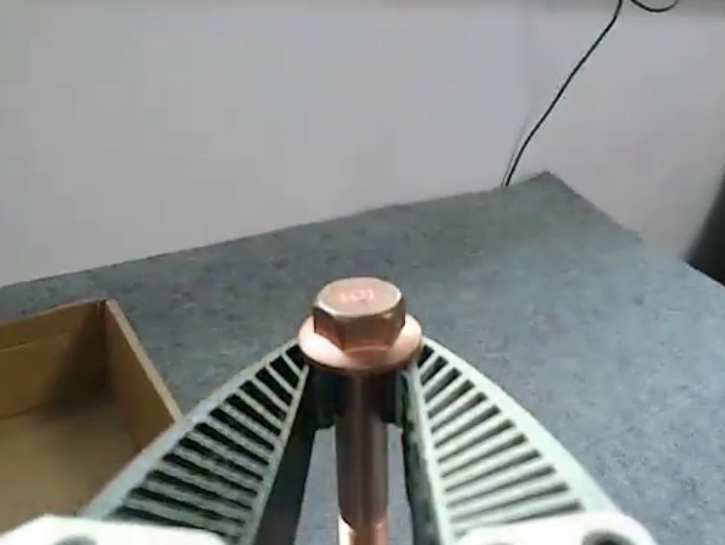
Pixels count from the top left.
depth of the copper bolt located at (359, 335)
(a) 0.117 meters
(b) 0.168 meters
=> a
Which is further off, the surface at (28, 182) or the surface at (621, 116)?
(a) the surface at (621, 116)
(b) the surface at (28, 182)
=> a
What's the camera depth reading for the surface at (235, 488)?
(a) 0.046 meters
(b) 0.023 meters
(c) 0.090 meters
=> c
Please tell me the depth of the surface at (277, 338) as seen from the camera.
(a) 0.522 meters
(b) 0.885 meters
(c) 0.308 meters
=> a
